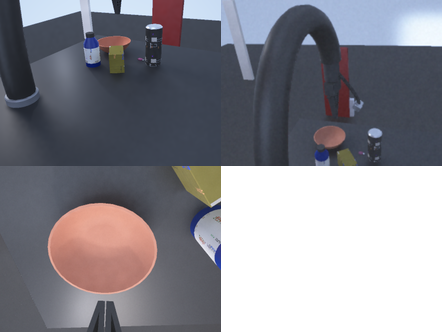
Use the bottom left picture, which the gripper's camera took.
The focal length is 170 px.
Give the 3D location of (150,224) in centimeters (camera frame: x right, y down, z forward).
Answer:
(5.6, -3.4, 24.0)

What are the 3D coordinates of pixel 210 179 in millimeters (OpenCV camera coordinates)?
(85, -59, 145)

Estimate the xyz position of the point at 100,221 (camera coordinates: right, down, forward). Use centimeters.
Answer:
(-1.3, -3.8, 23.4)

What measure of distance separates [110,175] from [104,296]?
214 mm

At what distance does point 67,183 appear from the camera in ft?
0.69

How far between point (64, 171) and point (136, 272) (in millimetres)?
166

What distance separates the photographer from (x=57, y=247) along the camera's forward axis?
9.09 inches

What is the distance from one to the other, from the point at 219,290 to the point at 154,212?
193mm

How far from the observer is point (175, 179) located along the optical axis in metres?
0.21

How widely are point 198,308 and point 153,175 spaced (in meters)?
0.26

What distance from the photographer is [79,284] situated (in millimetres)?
256

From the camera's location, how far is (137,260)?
25.1 centimetres

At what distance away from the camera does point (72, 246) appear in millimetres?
250

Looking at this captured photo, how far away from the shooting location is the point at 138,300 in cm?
32.4

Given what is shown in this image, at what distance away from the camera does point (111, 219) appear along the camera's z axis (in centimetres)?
23.2

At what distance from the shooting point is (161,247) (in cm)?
25.9
